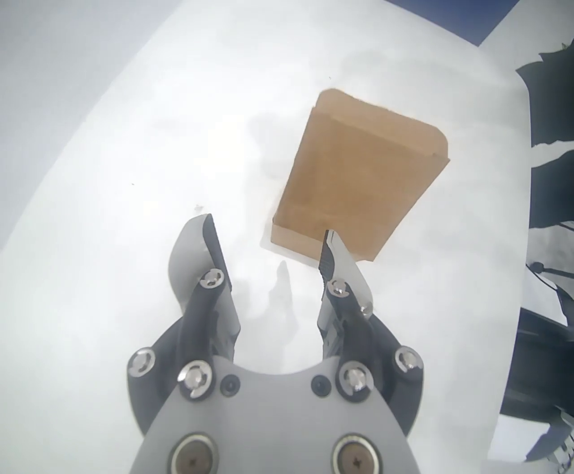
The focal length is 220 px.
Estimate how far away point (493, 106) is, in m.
0.314
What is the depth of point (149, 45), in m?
0.281
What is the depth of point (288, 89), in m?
0.282
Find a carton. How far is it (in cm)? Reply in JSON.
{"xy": [363, 178], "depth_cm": 13.0}
